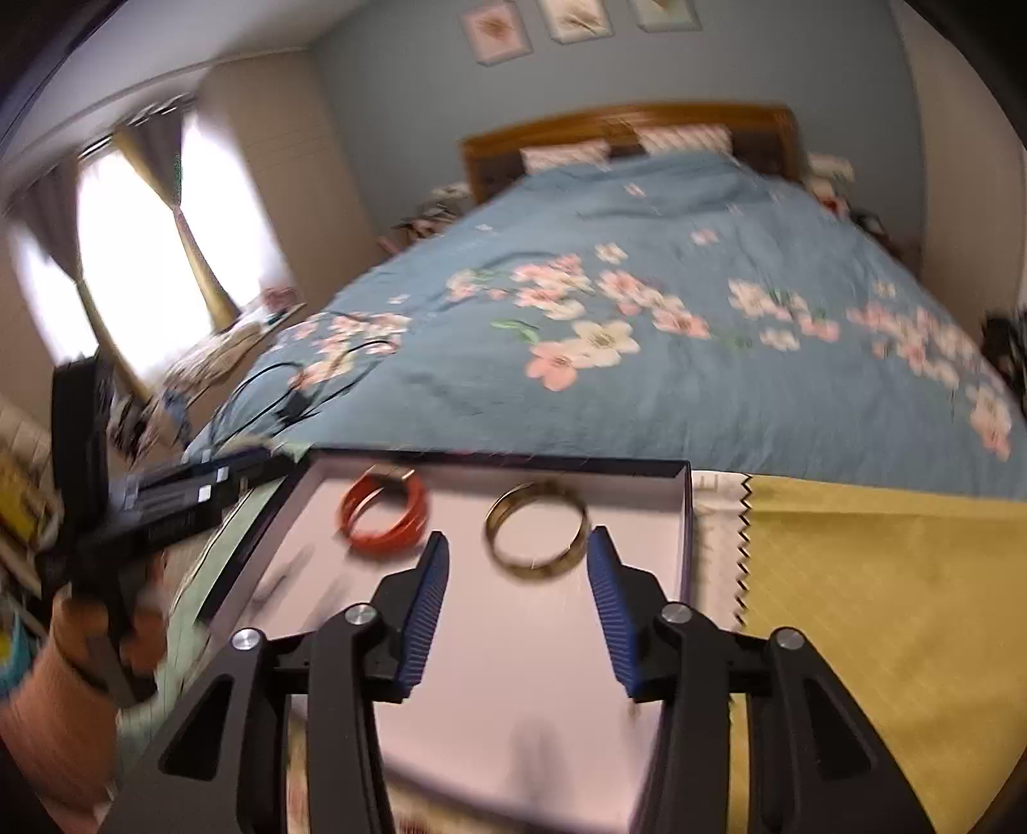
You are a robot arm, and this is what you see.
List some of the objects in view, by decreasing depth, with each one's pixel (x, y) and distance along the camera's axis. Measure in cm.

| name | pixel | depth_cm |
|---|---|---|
| pillow | [538, 160] | 160.7 |
| pillow | [655, 141] | 132.5 |
| blue floral bedspread | [703, 308] | 54.6 |
| gold ring | [520, 496] | 24.5 |
| red ring | [409, 530] | 23.8 |
| white tray | [519, 710] | 15.5 |

